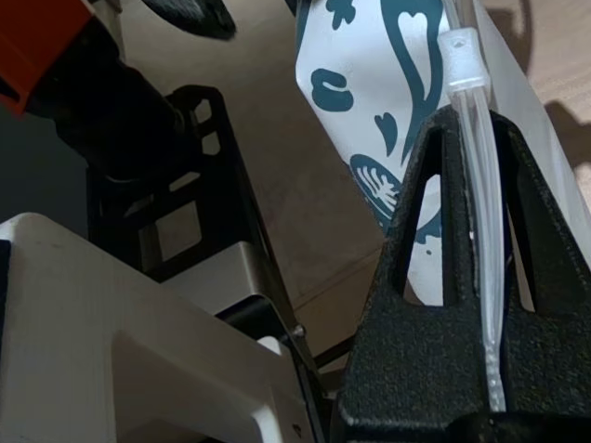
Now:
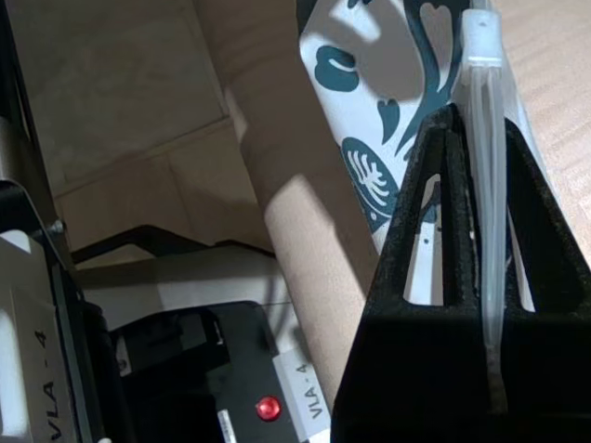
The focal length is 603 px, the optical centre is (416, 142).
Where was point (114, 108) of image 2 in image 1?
[331, 223]
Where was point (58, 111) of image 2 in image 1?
[287, 234]
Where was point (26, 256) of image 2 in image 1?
[278, 358]
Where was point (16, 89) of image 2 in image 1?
[255, 218]
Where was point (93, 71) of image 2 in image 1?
[310, 194]
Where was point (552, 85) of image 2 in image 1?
out of view
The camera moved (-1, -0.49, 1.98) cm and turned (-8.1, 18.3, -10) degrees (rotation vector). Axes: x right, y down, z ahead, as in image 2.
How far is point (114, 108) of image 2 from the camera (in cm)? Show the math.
In image 1: (331, 223)
Lens distortion: small
Corrected for the turn = (331, 223) rotated by (8.1, -18.3, 10) degrees = (113, 105)
Parallax in y = 105 − 108 = -3 px, too small to triangulate
Estimated depth ≈ 115.0 cm
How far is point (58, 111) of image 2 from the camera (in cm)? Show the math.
In image 1: (287, 234)
Lens distortion: small
Corrected for the turn = (287, 234) rotated by (8.1, -18.3, 10) degrees = (57, 109)
Parallax in y = 109 − 111 = -2 px, too small to triangulate
Estimated depth ≈ 115.3 cm
